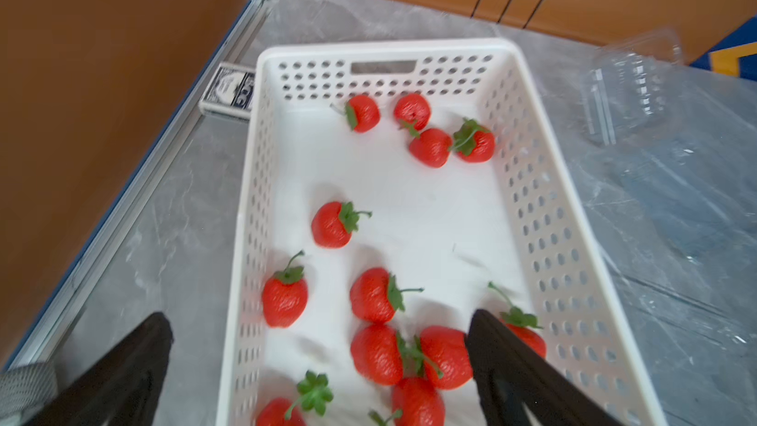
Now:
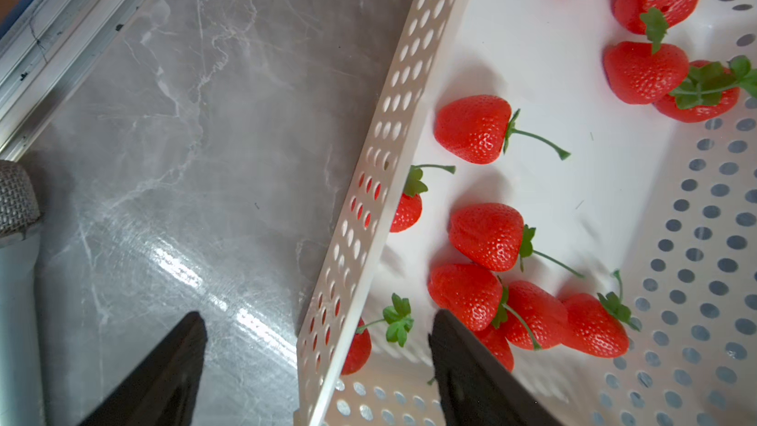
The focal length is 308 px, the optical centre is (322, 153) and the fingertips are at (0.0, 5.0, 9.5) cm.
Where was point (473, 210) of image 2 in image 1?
[357, 281]
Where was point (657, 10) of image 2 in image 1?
[411, 117]
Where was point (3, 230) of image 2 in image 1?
[30, 404]
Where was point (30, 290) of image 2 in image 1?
out of view
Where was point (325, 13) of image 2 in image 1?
[227, 201]
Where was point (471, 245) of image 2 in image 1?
[361, 308]
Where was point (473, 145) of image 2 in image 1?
[327, 235]
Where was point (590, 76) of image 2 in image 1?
[407, 164]
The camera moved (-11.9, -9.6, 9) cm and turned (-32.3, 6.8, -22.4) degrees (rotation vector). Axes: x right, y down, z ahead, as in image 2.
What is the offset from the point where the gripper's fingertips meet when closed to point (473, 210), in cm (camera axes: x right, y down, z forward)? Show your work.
In image 1: (357, 281)
Lens distortion: small
Corrected for the turn = (357, 281) rotated by (32.3, -6.8, 22.4) degrees = (304, 101)
Disparity in x = 304 - 473 = -169 px
Pixels from centre = 304 - 322 = -18 px
Depth = (focal length · move right - pixels from centre · move ahead) / disparity = (308 · (-11.9) - (-18) · 9) / (-169) = (-3665.2 - (-162)) / (-169) = -3503.2 / (-169) = 20.7 cm
Right of the camera ≈ 10.2 cm
Down from the camera ≈ 3.6 cm
Offset = (right, down, depth) - fingertips = (10.2, 3.6, 20.7) - (0.0, 5.0, 9.5) = (10.2, -1.4, 11.2) cm
Would closing now pinch that exact spot? no
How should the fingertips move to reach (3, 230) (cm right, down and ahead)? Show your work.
In image 1: (30, 404)
Lens distortion: small, but non-square pixels can throw off triangulation
Estimated depth ≈ 14.5 cm
Right of the camera ≈ -15.1 cm
Down from the camera ≈ 3.4 cm
Offset = (right, down, depth) - fingertips = (-15.1, 3.4, 14.5) - (0.0, 5.0, 9.5) = (-15.1, -1.6, 5.0) cm
Would closing now pinch that exact spot? no
